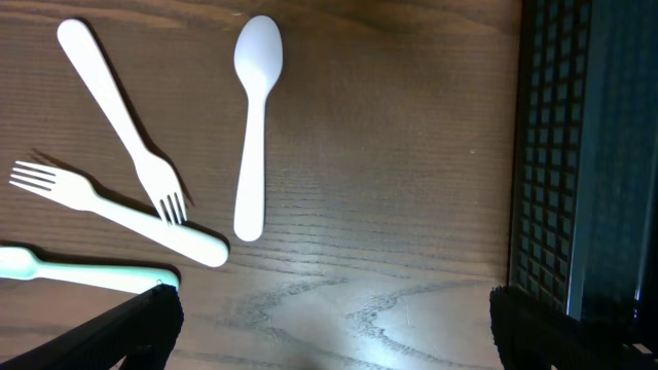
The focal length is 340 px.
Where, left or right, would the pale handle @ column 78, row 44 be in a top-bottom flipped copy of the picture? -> left
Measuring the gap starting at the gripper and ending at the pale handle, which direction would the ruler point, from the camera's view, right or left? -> left
